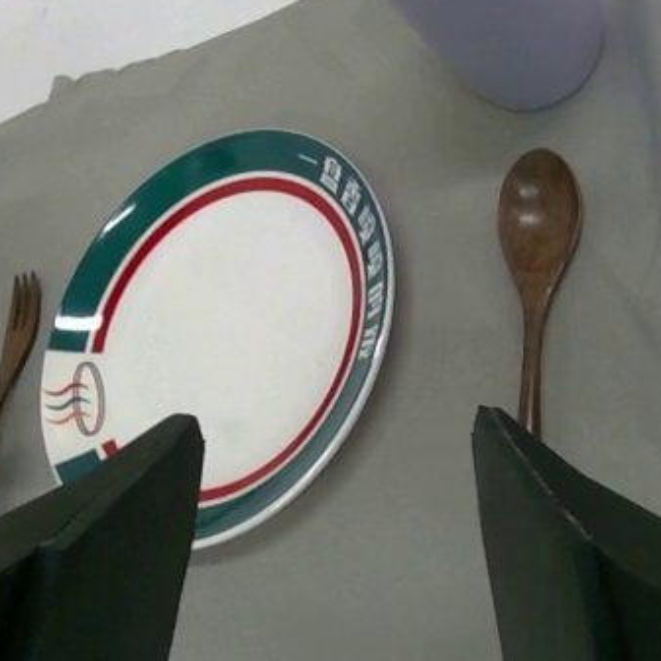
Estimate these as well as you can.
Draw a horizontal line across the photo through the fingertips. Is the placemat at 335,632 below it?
Yes
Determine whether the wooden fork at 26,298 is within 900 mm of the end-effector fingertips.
Yes
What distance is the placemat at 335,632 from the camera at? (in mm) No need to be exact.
289 mm
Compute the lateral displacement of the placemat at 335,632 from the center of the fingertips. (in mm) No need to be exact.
Left by 5 mm
